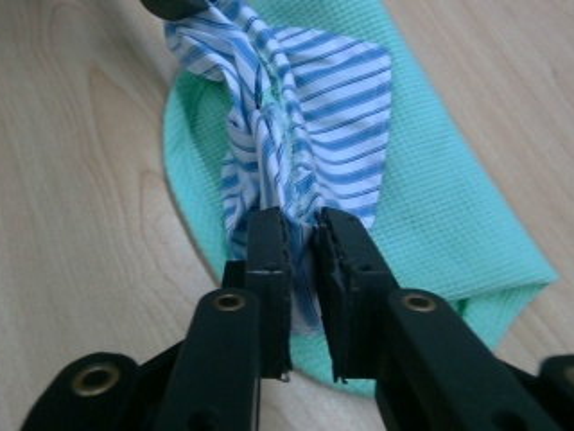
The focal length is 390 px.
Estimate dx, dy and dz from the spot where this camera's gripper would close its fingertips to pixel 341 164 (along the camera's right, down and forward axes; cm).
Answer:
(1.8, -2.9, 4.5)

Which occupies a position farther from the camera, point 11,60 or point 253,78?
point 11,60

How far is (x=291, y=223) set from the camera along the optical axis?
0.10 metres

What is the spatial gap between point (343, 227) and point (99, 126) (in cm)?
12.0

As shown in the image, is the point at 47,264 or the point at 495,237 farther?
the point at 495,237

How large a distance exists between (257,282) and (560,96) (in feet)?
0.74

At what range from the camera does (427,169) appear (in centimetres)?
16.2

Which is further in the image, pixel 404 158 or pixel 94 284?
pixel 404 158

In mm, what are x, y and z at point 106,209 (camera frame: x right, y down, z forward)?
(-70, -2, 147)

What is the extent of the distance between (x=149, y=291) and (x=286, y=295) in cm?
8.1

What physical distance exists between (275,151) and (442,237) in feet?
0.29

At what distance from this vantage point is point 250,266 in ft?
0.25

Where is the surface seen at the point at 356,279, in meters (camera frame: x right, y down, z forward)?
(0.013, 0.012, 0.076)

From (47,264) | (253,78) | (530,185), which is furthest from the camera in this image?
(530,185)

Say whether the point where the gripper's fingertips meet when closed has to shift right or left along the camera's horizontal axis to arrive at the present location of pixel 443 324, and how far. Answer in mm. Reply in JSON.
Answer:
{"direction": "right", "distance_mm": 23}

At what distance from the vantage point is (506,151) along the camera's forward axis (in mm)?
196

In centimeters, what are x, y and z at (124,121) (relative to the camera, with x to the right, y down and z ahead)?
(-6.9, -4.0, 16.2)

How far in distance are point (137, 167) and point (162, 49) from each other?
6.4cm

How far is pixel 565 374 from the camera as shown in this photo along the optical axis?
0.06m

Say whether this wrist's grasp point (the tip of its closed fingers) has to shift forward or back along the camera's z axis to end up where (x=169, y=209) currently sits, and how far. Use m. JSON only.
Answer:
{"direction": "forward", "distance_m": 0.039}

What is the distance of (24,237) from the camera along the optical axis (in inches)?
5.39

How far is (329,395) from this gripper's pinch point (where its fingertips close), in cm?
6.1

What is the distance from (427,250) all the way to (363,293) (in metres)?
0.09

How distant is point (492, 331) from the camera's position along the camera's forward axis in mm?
155

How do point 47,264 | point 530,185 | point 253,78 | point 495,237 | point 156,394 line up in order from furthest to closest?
1. point 530,185
2. point 495,237
3. point 47,264
4. point 253,78
5. point 156,394

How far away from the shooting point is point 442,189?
16.0 centimetres

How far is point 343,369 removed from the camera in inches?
3.15
